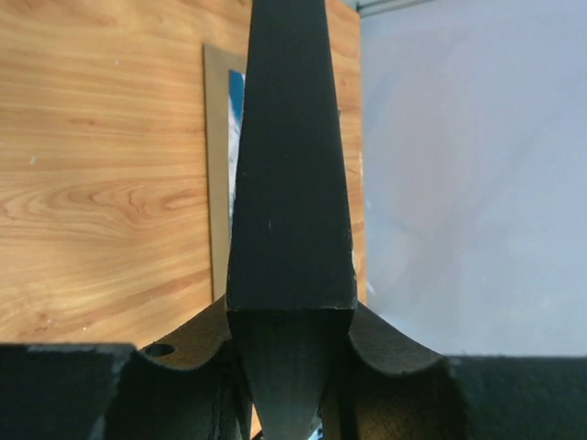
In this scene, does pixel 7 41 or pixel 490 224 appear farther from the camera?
pixel 490 224

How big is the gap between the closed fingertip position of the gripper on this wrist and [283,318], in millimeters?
85

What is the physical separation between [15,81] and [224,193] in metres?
0.250

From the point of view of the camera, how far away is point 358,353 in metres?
0.071

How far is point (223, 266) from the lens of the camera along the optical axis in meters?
0.512

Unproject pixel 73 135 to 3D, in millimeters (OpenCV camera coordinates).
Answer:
(-194, -75, 346)

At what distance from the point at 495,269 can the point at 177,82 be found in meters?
0.743

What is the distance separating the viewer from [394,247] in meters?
0.957

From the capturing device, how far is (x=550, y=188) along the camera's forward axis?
767mm

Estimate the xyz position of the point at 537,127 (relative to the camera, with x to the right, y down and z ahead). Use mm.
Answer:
(470, -177, 760)

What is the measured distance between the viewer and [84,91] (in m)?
0.353

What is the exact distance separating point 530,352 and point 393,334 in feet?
3.082

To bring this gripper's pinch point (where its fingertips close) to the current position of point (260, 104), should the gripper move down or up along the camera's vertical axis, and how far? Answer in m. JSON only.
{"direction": "up", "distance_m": 0.043}

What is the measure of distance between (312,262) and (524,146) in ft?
2.807

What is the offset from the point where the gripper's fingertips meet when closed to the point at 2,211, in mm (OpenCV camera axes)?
(-223, -26, 153)

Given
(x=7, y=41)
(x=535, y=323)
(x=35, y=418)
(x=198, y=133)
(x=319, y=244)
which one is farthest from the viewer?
(x=535, y=323)

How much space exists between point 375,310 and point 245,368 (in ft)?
3.224

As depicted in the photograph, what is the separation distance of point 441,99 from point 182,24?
1.943 feet

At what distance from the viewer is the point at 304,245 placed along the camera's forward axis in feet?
0.221

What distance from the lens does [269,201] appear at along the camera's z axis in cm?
7.1

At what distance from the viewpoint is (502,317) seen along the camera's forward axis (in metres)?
0.859

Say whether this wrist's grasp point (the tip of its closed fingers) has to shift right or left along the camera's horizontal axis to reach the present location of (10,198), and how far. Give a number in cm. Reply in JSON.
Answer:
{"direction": "left", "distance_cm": 22.0}

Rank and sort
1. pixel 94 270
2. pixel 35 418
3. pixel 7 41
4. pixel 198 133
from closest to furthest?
pixel 35 418 → pixel 7 41 → pixel 94 270 → pixel 198 133

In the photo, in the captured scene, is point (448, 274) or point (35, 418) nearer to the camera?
point (35, 418)

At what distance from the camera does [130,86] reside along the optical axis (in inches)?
15.42

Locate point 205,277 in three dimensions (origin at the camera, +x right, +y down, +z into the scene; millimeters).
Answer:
(-109, 71, 490)

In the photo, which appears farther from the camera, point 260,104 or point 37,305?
point 37,305
